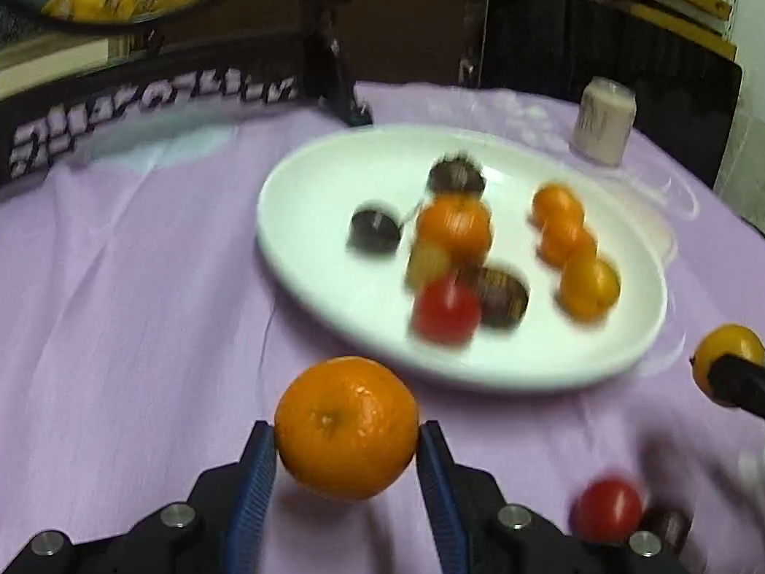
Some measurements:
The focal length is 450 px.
What distance separates the white plate from the camera, in cm? Leave out the unit. Answer: 28.4
How far is the cherry tomato seen at x=447, y=310 located from the large orange seen at x=346, y=419, in cm? Leave out the unit. Answer: 10.2
Can I get the width of the cherry tomato seen at x=447, y=310, in cm? Leave out the unit. Answer: 3.2
camera to the large orange seen at x=346, y=419 distance pls
[cm] Leave out the unit. Answer: 11.1
How wide is the large orange seen at x=346, y=419 from the gripper's point of view, in cm? Leave out the unit. Answer: 3.8
